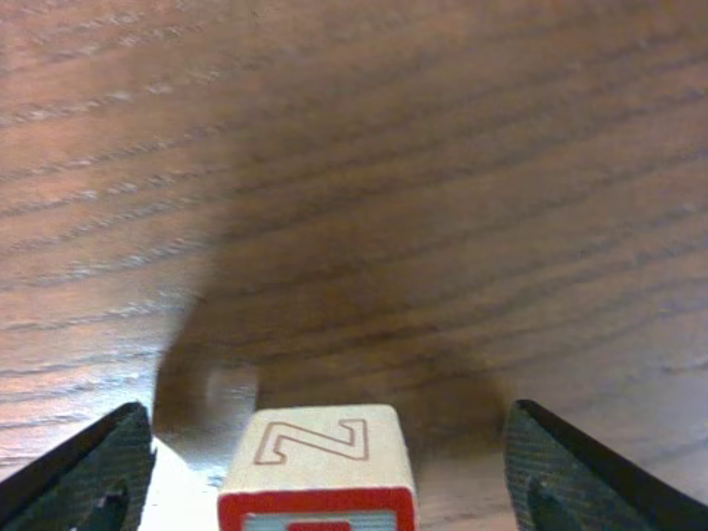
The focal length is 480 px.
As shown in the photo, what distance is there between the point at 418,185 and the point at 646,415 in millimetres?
65

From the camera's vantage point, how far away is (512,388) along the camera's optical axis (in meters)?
0.098

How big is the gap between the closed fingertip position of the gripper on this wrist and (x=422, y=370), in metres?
0.024

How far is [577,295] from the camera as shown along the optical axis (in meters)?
0.096

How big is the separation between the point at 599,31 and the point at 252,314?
0.085 m

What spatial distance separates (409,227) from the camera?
0.311 feet

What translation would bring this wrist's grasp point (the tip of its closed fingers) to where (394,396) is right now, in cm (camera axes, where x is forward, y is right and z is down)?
(0.4, 1.5, -0.8)

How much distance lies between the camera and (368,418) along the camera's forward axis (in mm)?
92

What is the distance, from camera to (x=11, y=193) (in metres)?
0.093

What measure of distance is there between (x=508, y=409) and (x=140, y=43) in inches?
4.05

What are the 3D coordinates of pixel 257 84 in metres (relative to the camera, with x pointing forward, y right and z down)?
(0.091, -0.019, -0.035)

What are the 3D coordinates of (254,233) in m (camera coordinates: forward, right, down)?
(0.095, -0.020, -0.006)

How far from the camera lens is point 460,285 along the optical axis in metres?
0.096

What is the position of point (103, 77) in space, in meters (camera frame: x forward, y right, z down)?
(0.091, -0.049, -0.037)

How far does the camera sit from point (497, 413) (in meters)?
0.099

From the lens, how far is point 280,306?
0.315 ft

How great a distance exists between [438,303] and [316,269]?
2.5 cm

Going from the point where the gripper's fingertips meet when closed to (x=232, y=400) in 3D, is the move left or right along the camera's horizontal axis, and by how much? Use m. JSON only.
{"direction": "left", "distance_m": 0.019}

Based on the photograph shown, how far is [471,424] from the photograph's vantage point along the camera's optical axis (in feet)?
0.325

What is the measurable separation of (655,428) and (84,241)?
0.398ft
